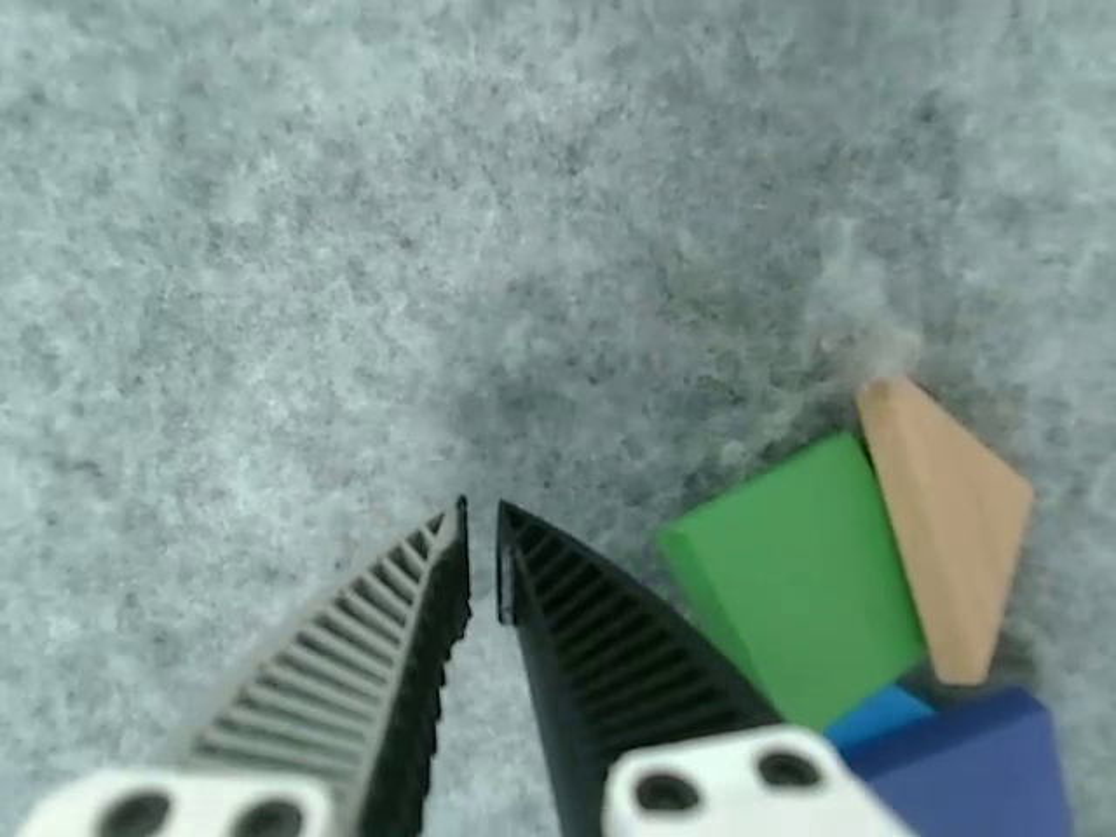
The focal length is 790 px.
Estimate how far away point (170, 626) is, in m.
0.127
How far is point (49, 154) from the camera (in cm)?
12.1
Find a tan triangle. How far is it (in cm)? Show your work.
Location: (942, 513)
Edge pixels: (897, 541), (1031, 501)
Size in pixels = sqrt((1031 - 897)^2 + (541 - 501)^2) = 140 px
Real size: about 2.1 cm
Depth = focal length * real size / size in pixels = 790 * 2.1 / 140 = 11.8 cm
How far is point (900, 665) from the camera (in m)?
0.112
